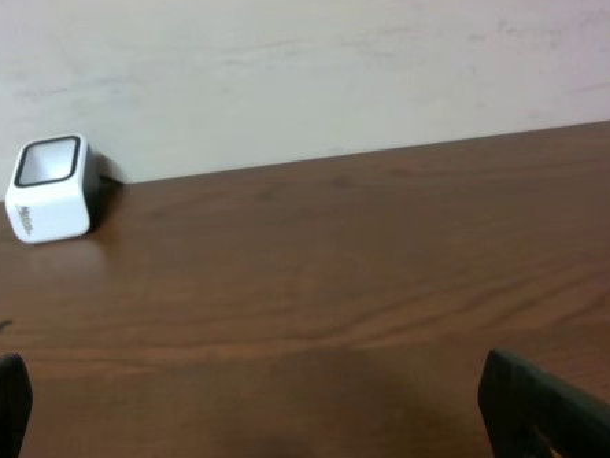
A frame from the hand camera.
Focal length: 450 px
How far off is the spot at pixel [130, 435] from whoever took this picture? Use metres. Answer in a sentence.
I'd say 0.266 m.

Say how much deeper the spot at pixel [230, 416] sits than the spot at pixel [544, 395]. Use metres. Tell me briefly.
About 0.191 m.

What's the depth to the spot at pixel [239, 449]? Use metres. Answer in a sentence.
I'd say 0.255 m.

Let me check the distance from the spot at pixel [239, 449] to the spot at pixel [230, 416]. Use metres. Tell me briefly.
Close to 0.023 m.

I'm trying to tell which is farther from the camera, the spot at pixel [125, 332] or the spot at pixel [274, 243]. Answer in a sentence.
The spot at pixel [274, 243] is the farther one.

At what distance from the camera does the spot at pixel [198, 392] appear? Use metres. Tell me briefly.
Approximately 0.291 m.

